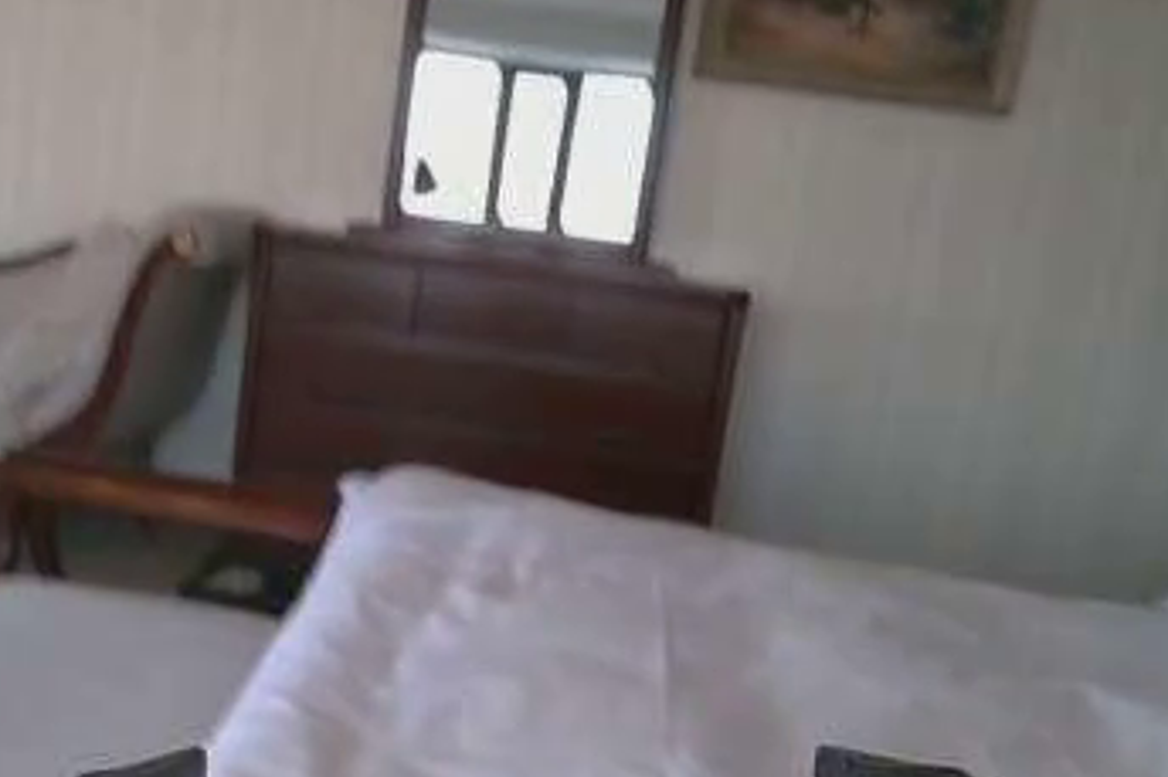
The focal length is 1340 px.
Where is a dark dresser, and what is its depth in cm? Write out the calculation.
Location: (521, 368)
Edge pixels: (248, 351), (732, 392)
Size in the image = sqrt((732 - 248)^2 + (392 - 351)^2) = 486 px
Real size: about 112.0 cm
Depth = focal length * real size / size in the image = 1340 * 112.0 / 486 = 308.8 cm
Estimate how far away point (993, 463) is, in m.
3.453
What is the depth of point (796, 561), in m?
1.504
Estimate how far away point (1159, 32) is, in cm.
322.8
